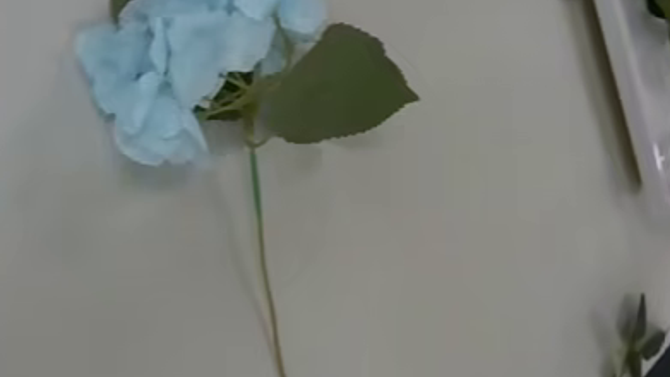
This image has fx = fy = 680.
the big serrated leaf at pixel (346,81) span across (centimetres) ... 9.0
the big serrated leaf at pixel (346,81) observed depth (centimetres) ... 43.2
